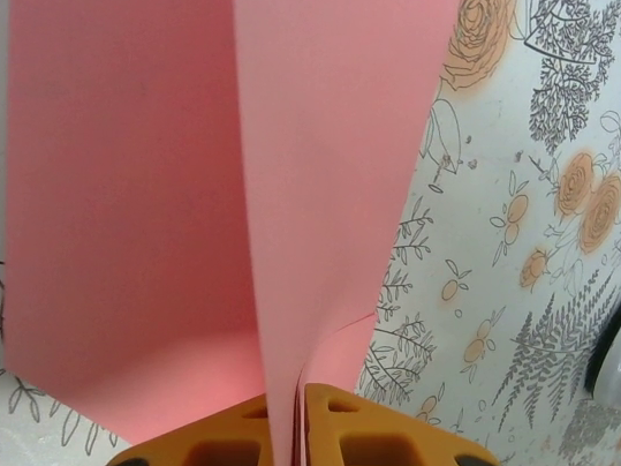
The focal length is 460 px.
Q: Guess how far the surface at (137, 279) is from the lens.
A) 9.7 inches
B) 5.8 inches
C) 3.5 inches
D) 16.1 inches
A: C
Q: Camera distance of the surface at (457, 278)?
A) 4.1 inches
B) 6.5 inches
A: B
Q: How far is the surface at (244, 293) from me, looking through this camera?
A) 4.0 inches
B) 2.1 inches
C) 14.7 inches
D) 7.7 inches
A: A
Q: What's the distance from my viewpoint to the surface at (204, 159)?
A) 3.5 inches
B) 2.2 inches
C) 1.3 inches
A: A
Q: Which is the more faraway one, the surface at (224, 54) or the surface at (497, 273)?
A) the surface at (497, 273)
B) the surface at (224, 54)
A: A
